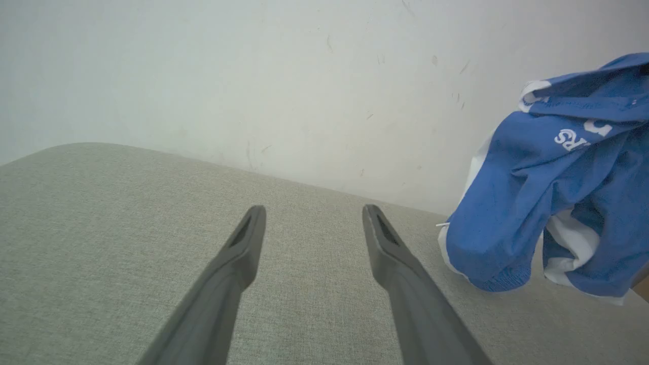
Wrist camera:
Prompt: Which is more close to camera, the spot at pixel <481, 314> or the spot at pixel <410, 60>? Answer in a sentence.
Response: The spot at pixel <481, 314> is closer.

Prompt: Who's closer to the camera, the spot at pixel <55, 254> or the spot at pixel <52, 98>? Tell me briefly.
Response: Closer: the spot at pixel <55, 254>

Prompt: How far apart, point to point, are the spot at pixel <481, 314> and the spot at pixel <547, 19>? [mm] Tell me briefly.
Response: Looks like 541 millimetres.

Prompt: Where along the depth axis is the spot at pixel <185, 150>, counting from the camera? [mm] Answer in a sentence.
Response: It's 562 millimetres away.

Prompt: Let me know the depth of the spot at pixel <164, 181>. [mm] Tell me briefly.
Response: Approximately 334 millimetres.

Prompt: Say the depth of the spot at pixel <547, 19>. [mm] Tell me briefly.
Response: Estimated at 445 millimetres.

